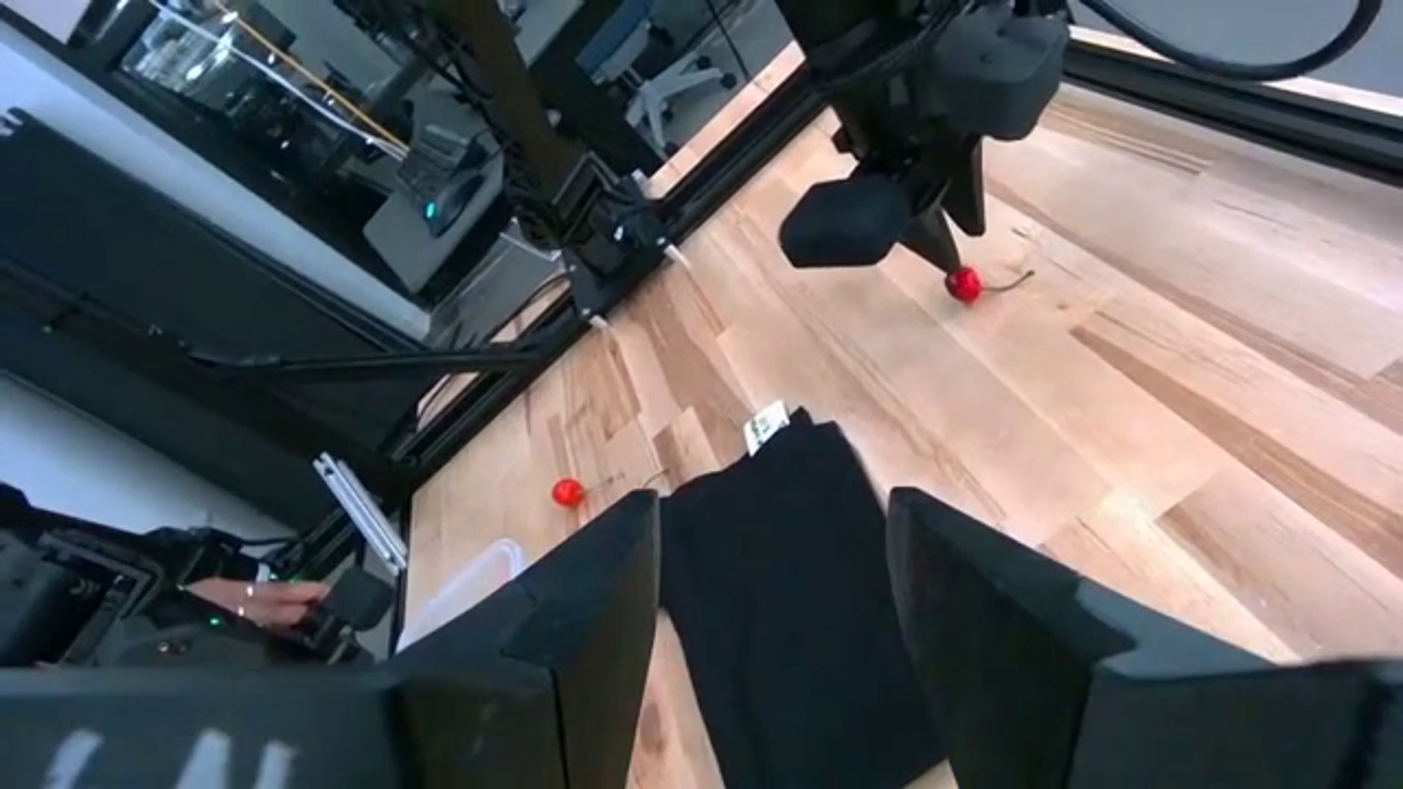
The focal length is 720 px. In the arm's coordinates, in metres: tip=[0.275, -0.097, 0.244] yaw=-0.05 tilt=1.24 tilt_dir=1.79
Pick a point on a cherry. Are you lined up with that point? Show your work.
Cherry: at (961, 283)
Going straight down, the gripper lands: below the picture
Gap right in the picture: about 0.007 m
Gap up in the picture: about 0.305 m
Picture right, in the arm's axes = (cos(yaw), sin(yaw)) = (cos(-0.05), sin(-0.05)) = (0.999, -0.050)
Picture up, in the arm's axes = (-sin(yaw), cos(yaw)) = (0.050, 0.999)
Move = gap right * picture right + gap up * picture up = 0.007 * (0.999, -0.050) + 0.305 * (0.050, 0.999) = (0.022, 0.304) m
New position = tip + move = (0.275, -0.097) + (0.022, 0.304) = (0.297, 0.207) m
Distance to move = sqrt(0.022^2 + 0.304^2) = 0.305 m
Lined up (within 0.02 m)? 0.305 >= 0.02, so no
